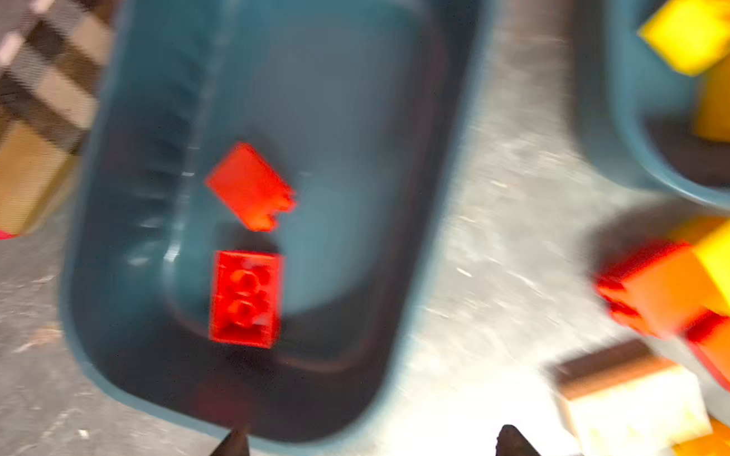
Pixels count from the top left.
distance from the surface at (390, 104) to the surface at (53, 311) is roughly 24.8 cm
The segment joining the surface at (351, 294) and the surface at (264, 107) has a length of 11.8 cm.
From the lens, the surface at (358, 180) is about 22.6 cm away.
The range from the camera to the surface at (711, 321) is 21.1 cm.
Relative to the camera, the surface at (172, 37) sits at a depth of 19.9 cm.
Along the camera's viewing axis, the surface at (390, 104) is 22.4 cm out.
